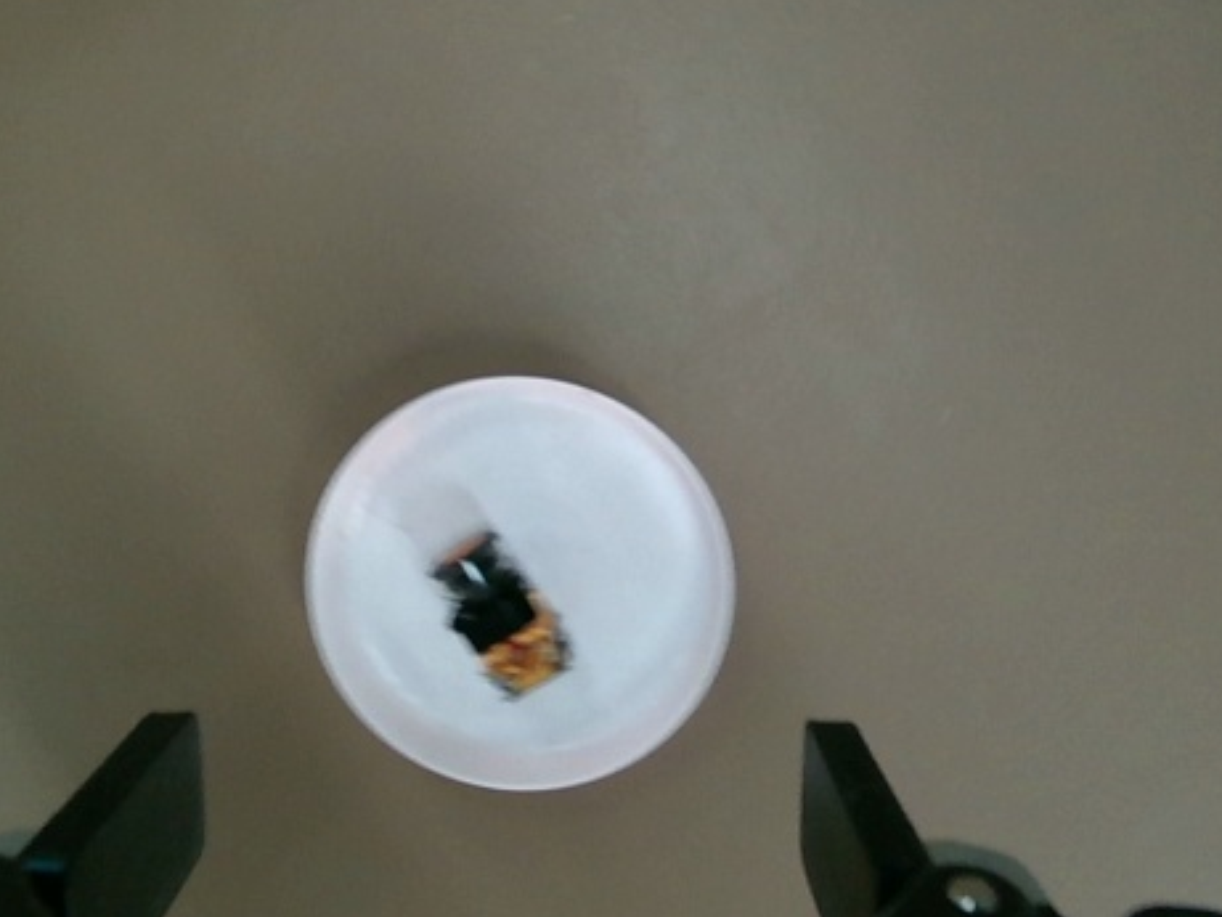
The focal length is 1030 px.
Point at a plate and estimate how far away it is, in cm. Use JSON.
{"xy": [611, 526], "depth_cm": 44.9}
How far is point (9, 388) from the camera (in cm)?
46.6
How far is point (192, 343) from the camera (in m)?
0.460
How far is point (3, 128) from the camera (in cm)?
45.7
